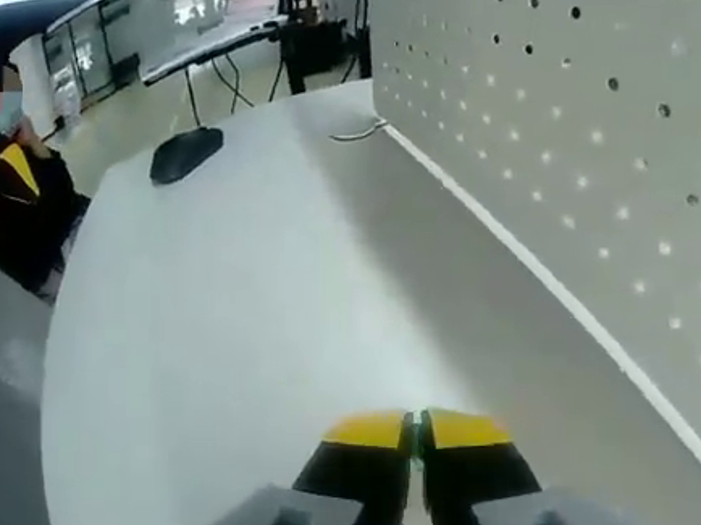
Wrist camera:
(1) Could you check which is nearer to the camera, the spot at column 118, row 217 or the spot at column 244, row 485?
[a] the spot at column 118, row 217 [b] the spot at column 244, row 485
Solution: [b]
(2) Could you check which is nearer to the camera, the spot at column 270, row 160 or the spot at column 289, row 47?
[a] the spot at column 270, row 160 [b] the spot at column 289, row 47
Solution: [a]
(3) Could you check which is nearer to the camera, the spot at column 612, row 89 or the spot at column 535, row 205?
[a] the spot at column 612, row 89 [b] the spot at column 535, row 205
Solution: [a]
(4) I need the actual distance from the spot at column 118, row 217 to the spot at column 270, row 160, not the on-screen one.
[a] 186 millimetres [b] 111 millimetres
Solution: [a]
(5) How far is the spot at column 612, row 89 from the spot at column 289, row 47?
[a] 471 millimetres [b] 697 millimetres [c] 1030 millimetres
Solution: [b]
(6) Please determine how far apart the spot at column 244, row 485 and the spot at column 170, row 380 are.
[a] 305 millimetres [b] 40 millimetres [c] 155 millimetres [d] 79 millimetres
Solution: [d]
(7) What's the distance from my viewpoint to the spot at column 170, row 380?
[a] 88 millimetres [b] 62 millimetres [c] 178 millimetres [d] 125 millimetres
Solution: [c]
